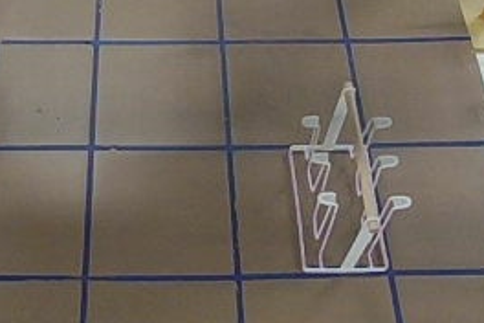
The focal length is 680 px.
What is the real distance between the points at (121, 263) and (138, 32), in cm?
48.0
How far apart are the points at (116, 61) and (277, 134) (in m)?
0.334
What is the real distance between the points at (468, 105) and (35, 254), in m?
0.808
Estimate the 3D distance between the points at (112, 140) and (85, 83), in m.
0.140
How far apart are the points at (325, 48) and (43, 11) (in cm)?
55.5
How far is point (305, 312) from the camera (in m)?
1.030
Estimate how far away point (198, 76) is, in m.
1.255
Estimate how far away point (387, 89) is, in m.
1.236
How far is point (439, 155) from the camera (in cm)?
116.6
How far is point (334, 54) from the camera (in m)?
1.276
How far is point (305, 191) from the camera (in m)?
1.121
